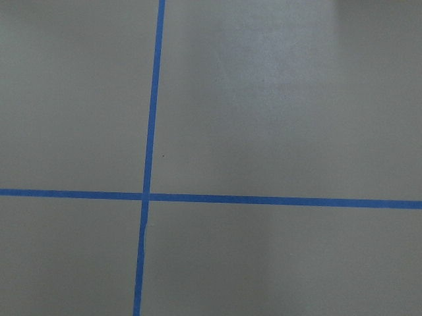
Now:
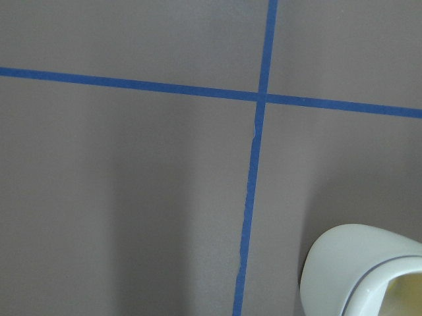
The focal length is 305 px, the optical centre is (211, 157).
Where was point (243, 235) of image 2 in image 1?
out of view
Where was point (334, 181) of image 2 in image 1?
out of view
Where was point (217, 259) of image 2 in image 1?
out of view
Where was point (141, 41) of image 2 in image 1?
[343, 164]
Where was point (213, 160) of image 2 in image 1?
out of view
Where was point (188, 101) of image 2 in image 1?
[396, 215]
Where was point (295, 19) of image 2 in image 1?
out of view
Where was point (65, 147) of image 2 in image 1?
[282, 265]
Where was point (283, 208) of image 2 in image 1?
out of view
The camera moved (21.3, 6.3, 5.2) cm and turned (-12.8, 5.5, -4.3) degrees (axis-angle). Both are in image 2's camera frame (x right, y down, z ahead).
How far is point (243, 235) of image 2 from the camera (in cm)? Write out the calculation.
Same point in image 1: out of view, so can't triangulate
Estimated depth ≈ 35.2 cm
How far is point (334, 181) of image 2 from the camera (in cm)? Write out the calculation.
Same point in image 1: out of view, so can't triangulate
Estimated depth ≈ 34.6 cm
